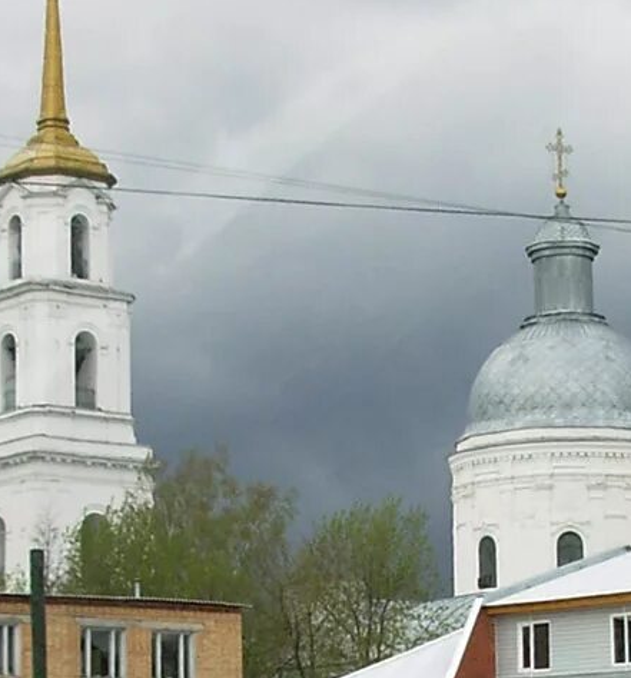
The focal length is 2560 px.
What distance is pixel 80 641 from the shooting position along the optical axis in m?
64.4

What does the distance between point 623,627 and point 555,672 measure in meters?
2.04

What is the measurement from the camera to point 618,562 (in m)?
60.5

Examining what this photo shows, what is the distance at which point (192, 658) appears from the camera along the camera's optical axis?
66.6m

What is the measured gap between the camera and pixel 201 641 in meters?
66.8

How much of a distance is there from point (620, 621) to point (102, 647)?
15.8 meters

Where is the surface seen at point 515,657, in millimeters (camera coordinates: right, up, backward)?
(4496, -7146, -57303)

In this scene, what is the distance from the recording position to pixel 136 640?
6553cm

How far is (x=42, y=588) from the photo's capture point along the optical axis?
114ft

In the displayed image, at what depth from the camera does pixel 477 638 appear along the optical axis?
57.5 m

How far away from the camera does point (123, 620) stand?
215ft

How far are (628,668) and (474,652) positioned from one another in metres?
4.16

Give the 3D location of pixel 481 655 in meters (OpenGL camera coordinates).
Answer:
(3.73, -7.13, -57.41)

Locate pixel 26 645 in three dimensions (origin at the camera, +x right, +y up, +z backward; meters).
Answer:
(-7.18, -7.63, -63.60)

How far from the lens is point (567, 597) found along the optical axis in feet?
186
